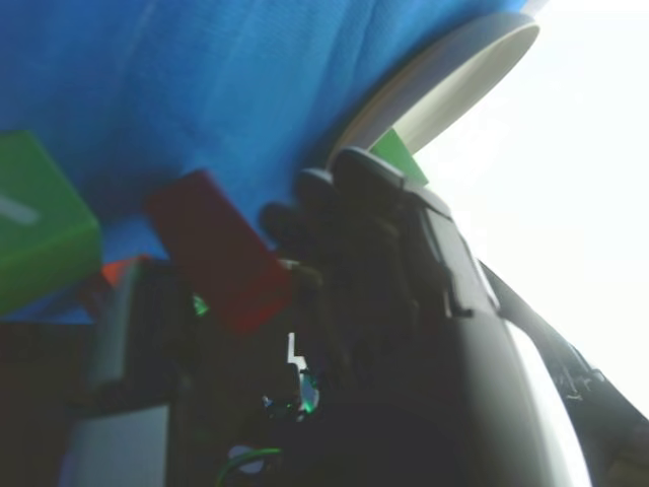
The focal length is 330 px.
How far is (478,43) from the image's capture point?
6.81 inches

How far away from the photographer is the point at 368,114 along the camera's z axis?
192 mm

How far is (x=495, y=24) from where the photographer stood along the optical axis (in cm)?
17.7

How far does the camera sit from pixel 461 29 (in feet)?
0.584

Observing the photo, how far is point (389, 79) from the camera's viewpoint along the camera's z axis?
0.185m

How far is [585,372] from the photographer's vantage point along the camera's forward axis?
524 millimetres

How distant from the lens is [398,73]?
0.600ft
